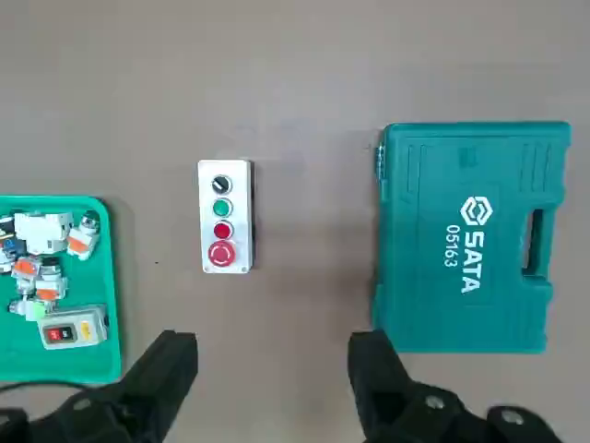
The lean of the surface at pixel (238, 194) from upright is 84 degrees.
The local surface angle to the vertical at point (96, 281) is 90 degrees.
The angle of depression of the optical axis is 80 degrees.
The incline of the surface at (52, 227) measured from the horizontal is 3 degrees.
